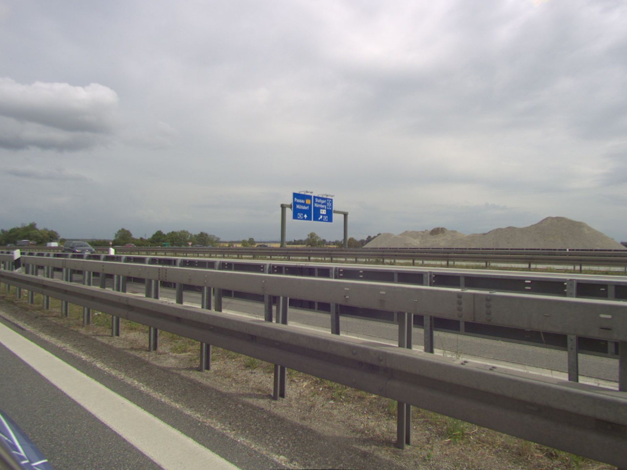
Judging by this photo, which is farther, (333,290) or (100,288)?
(100,288)

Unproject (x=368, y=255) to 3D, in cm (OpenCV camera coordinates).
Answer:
(337, 123, 2385)

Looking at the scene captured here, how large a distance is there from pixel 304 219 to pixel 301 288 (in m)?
47.4

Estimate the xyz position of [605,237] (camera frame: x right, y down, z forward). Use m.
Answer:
(51.30, 0.46, 68.04)

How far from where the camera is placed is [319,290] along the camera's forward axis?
11.7 meters

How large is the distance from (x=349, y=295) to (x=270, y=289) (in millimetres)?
2790

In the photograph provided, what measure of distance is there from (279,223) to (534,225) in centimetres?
5221

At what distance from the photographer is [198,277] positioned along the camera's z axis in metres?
17.0

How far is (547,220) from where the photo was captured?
75394 millimetres

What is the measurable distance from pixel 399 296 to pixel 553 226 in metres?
76.4

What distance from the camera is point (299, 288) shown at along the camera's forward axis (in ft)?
40.5

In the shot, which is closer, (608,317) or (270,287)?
(608,317)

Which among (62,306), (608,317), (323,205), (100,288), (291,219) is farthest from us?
(323,205)

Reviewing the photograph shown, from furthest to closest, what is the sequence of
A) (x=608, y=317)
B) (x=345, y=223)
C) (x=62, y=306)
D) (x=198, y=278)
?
(x=345, y=223)
(x=198, y=278)
(x=62, y=306)
(x=608, y=317)

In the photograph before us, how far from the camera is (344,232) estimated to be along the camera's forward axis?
68447 millimetres

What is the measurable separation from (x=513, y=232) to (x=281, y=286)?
249 feet

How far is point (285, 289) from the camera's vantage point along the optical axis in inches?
476

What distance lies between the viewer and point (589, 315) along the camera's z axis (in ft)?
24.4

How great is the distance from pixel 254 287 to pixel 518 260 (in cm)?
1275

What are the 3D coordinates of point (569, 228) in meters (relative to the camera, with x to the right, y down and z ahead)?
(46.85, -1.09, 70.95)

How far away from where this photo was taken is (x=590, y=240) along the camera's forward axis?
6719cm

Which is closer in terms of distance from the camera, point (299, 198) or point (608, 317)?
point (608, 317)

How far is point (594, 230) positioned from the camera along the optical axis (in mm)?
69951
